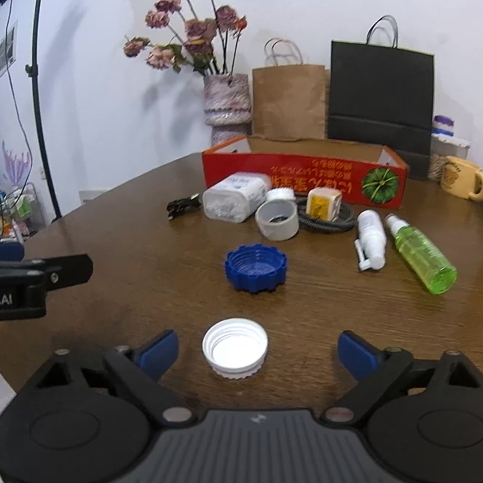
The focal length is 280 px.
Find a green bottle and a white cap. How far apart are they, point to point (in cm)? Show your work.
Green bottle: at (435, 270), depth ≈ 21.7 cm
White cap: at (235, 344), depth ≈ 17.6 cm
Difference in the image plane ≈ 18.3 cm
Depth difference = 21.7 - 17.6 = 4.1 cm
Straight-line distance = sqrt(difference in the image plane^2 + depth difference^2) = sqrt(18.3^2 + 4.1^2) = 18.8 cm
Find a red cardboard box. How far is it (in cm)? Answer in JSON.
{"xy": [369, 173], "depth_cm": 38.2}
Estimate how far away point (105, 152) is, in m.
1.01
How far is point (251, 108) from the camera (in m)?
0.71
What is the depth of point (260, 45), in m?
0.62
